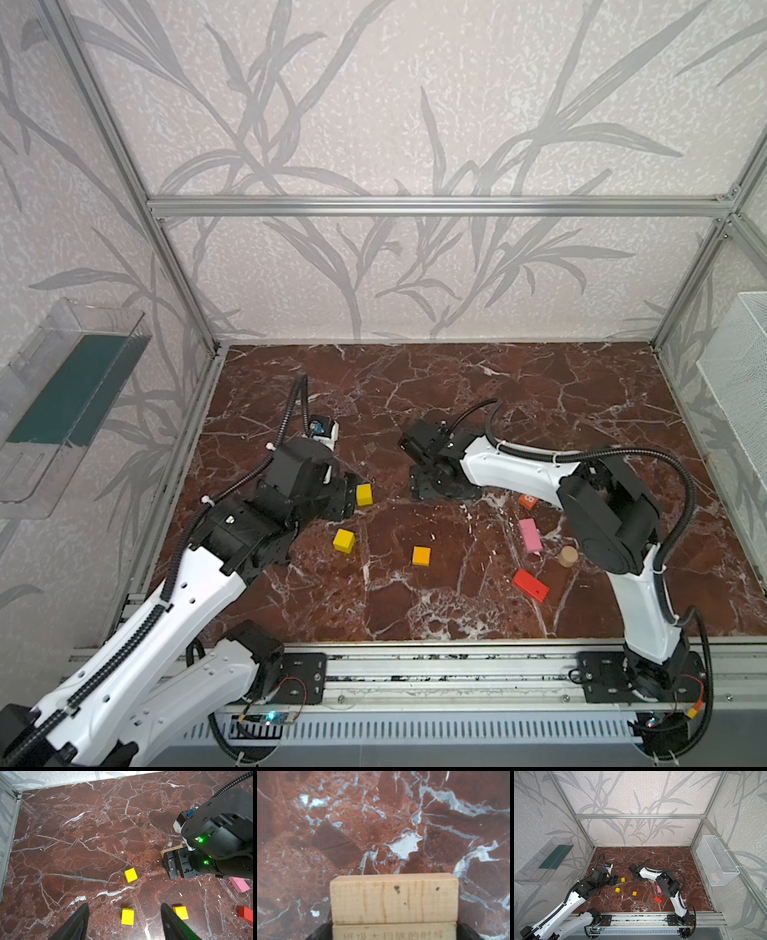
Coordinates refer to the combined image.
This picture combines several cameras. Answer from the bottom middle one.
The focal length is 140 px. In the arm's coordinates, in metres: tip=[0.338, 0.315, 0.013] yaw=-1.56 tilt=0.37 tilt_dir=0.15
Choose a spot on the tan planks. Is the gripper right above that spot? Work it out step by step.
Tan planks: at (393, 900)
Where the gripper would land: (391, 930)
Offset right in the picture ≈ 0.002 m
Offset up in the picture ≈ 0.025 m
Picture right, in the arm's axes = (cos(yaw), sin(yaw)) = (cos(-1.56), sin(-1.56)) = (0.011, -1.000)
Picture up, in the arm's axes = (-sin(yaw), cos(yaw)) = (1.000, 0.011)
Move = offset right × picture right + offset up × picture up = 0.002 × (0.011, -1.000) + 0.025 × (1.000, 0.011) = (0.025, -0.002) m
Target = tip + move = (0.338, 0.315) + (0.025, -0.002) = (0.363, 0.313) m
Length of the move = √(0.025² + (-0.002)²) = 0.025 m
Lined up (within 0.02 m)? 0.025 ≥ 0.02, so no
